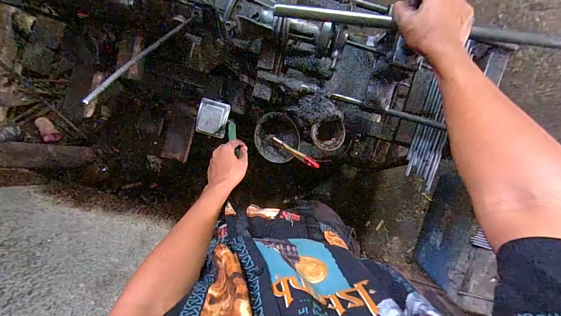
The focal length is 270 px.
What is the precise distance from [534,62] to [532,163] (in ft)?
5.12

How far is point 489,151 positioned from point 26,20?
168.8 centimetres

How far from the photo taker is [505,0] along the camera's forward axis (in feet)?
4.23

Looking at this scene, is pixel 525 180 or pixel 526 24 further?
pixel 526 24

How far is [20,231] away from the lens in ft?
2.68

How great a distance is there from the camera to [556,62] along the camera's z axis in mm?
1289

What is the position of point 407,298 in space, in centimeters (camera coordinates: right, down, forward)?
(13.0, 14.3, 27.4)

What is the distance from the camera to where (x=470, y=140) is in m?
0.28

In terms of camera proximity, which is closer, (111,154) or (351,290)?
(351,290)

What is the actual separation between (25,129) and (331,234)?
1483mm

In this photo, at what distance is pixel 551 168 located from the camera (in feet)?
0.74

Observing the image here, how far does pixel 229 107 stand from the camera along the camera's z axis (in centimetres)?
66.4

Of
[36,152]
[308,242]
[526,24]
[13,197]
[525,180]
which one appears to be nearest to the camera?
[525,180]

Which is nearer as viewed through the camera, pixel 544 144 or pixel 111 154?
pixel 544 144

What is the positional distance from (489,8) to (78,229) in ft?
6.56

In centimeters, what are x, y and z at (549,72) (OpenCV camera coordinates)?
(130.3, -41.4, 130.5)

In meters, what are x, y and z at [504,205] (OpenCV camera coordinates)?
(0.198, 0.042, 0.238)

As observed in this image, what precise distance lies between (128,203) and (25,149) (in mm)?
467

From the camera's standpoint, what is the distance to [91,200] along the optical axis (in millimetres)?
1162

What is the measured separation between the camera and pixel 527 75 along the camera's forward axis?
1.34 m

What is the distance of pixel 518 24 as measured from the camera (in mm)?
1317

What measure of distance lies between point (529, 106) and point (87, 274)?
1.89m

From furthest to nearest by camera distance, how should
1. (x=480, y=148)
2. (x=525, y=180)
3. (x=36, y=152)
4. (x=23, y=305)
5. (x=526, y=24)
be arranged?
(x=526, y=24) → (x=36, y=152) → (x=23, y=305) → (x=480, y=148) → (x=525, y=180)
